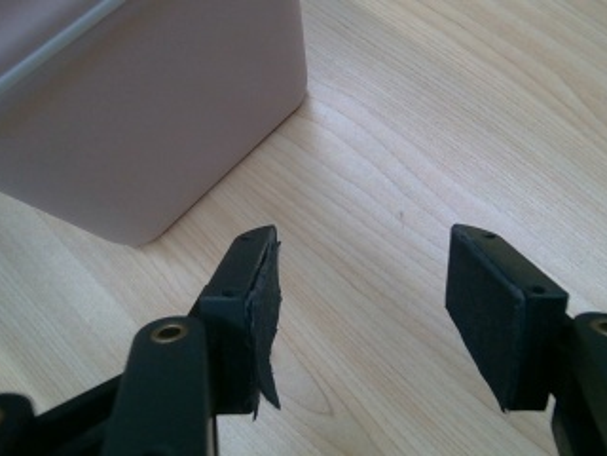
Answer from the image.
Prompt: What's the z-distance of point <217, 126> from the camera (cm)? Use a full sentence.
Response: The distance from the camera to point <217, 126> is 20.2 centimeters.

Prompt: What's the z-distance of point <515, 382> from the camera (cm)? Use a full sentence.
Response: The distance from the camera to point <515, 382> is 7.2 centimeters.

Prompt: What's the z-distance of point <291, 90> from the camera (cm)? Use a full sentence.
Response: The distance from the camera to point <291, 90> is 22.6 centimeters.

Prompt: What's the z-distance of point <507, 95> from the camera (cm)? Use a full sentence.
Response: The distance from the camera to point <507, 95> is 24.1 centimeters.

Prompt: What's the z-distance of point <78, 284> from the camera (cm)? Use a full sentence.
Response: The distance from the camera to point <78, 284> is 23.5 centimeters.

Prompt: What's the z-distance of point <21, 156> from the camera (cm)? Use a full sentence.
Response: The distance from the camera to point <21, 156> is 13.8 centimeters.

